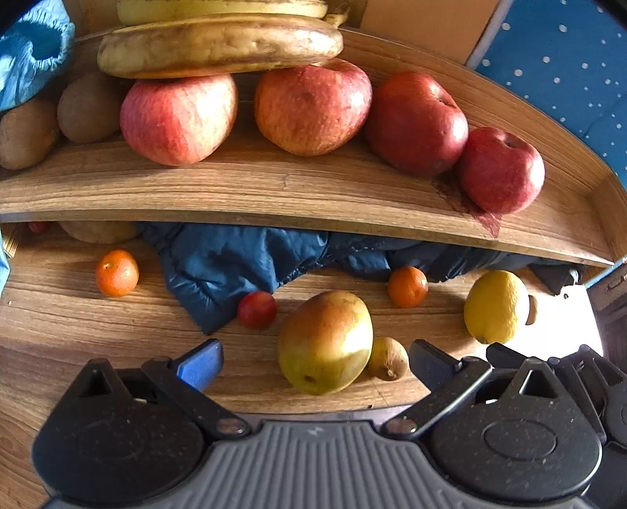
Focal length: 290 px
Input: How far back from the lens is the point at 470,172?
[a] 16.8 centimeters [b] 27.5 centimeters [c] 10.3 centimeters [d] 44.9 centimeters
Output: a
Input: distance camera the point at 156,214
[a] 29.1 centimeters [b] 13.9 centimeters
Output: b
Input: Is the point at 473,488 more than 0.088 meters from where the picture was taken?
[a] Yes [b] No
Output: b
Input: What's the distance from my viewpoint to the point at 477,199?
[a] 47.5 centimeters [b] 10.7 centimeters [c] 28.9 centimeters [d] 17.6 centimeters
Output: d
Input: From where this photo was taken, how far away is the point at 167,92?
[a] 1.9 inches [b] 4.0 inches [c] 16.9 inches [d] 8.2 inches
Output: b
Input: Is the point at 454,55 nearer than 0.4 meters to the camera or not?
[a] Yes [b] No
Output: a
